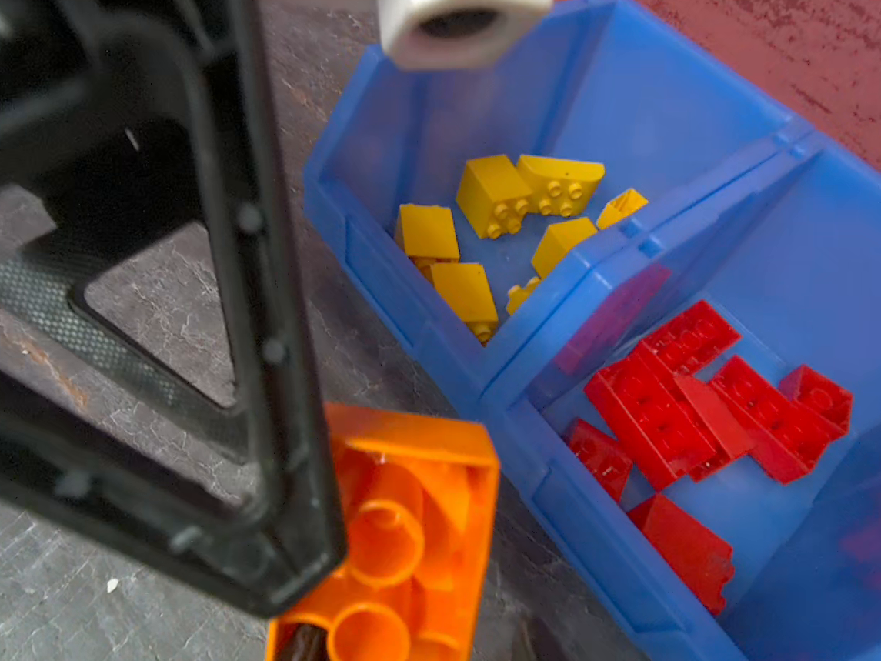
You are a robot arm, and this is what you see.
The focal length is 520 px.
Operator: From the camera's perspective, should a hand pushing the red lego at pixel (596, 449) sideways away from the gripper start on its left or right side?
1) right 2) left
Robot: 2
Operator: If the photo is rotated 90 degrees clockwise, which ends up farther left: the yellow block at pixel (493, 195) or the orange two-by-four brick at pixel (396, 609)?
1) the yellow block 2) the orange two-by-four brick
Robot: 2
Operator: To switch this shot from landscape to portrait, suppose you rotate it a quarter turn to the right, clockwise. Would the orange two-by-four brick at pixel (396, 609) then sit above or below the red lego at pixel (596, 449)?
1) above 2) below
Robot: 1
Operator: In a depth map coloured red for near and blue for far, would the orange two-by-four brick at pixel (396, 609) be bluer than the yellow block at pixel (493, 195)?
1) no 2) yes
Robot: 1
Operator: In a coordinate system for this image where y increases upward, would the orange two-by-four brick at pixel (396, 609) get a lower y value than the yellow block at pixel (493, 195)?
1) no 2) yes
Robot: 2
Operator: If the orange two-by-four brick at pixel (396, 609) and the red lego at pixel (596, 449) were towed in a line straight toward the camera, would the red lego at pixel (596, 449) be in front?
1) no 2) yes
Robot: 1
